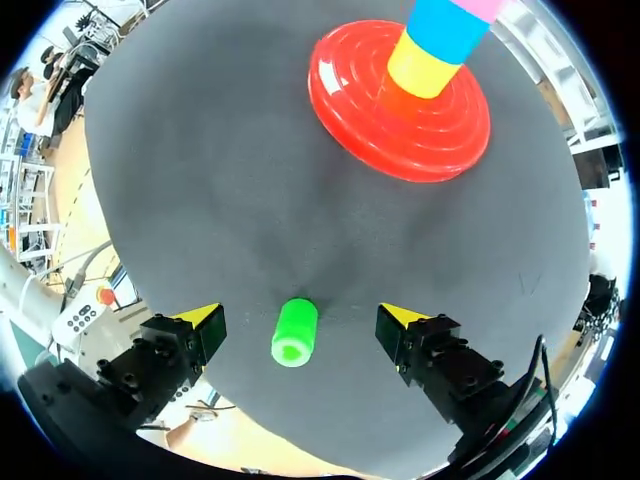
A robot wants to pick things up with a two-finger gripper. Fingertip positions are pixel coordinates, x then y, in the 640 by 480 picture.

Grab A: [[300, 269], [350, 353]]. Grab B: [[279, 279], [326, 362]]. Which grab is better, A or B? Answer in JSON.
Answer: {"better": "B", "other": "slips"}

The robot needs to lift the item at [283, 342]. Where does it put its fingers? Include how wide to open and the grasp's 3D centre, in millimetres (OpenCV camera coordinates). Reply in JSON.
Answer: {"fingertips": [[263, 316], [331, 334]], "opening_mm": 47, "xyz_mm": [-7, 62, 131]}

